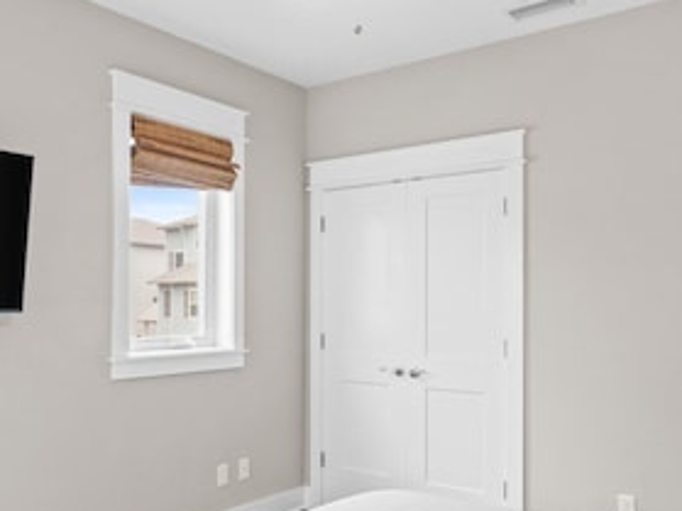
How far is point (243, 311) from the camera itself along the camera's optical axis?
4.19 metres

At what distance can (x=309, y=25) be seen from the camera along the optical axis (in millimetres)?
3779

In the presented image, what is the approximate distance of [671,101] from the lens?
3477mm

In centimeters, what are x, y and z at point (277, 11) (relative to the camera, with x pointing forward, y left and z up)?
(359, 31, 115)

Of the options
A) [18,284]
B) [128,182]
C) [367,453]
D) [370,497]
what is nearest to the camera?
[370,497]

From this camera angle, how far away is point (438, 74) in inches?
168

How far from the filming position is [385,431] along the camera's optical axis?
4.30 meters

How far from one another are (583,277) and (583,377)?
0.50 metres

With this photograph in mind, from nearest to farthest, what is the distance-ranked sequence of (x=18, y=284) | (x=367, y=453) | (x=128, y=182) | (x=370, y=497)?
(x=370, y=497)
(x=18, y=284)
(x=128, y=182)
(x=367, y=453)

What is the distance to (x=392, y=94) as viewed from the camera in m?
4.42

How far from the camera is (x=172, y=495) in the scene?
3.63m

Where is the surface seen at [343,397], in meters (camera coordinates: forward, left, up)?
(4.49, -0.01, -0.90)

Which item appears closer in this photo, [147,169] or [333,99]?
[147,169]

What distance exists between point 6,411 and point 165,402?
87 centimetres

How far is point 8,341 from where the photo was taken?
2.98m

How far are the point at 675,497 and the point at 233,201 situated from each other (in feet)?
8.99

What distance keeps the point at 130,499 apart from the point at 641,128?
303 centimetres

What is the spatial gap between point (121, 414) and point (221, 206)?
138 cm

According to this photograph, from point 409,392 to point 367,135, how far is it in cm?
157

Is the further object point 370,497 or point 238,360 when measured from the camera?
point 238,360

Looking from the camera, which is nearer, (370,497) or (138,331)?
(370,497)

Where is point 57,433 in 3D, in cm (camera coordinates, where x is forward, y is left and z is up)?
(313, 127, -80)

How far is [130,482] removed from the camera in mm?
3427
